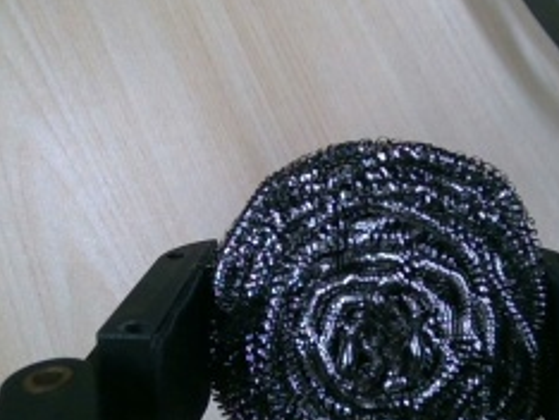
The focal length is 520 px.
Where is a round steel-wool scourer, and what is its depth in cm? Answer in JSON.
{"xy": [378, 351], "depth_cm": 6.4}
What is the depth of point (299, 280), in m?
0.066
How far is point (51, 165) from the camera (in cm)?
16.9
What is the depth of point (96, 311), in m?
0.163
